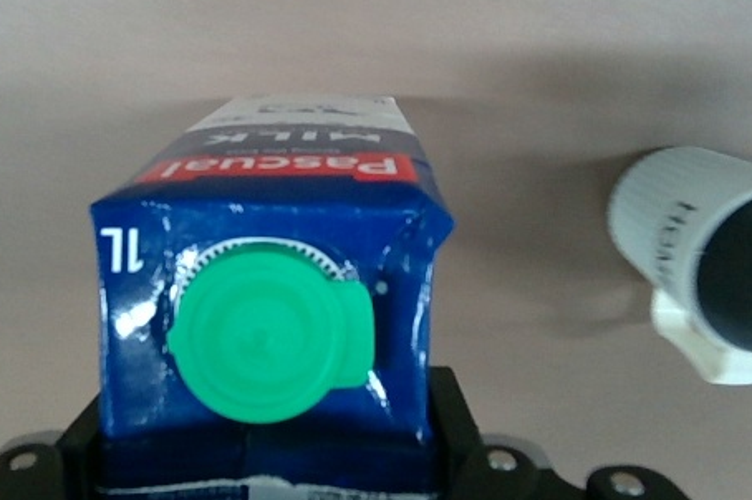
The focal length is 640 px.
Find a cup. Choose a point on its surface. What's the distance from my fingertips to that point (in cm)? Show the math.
Where the fingertips would meet: pixel (284, 416), depth ≈ 16.4 cm
Cup: pixel (726, 308), depth ≈ 32.4 cm
Ahead = object depth - fingertip depth = 32.4 - 16.4 = 16.0 cm
Right of the fingertips ≈ 21.5 cm
Down from the fingertips ≈ 0.6 cm
Straight-line distance = √(ahead² + right² + down²) = √(16.0² + 21.5² + 0.6²) = 26.8 cm
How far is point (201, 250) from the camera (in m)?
0.11
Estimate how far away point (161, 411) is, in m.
0.12
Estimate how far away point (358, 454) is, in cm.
11.6
